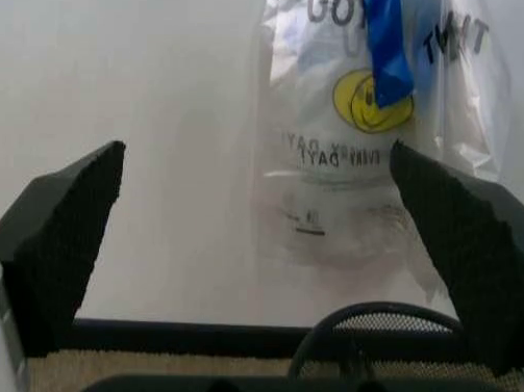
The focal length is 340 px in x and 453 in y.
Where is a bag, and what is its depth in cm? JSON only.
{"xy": [381, 54], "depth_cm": 42.1}
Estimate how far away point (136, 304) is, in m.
0.584
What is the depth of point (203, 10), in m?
0.453
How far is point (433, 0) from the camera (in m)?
0.397
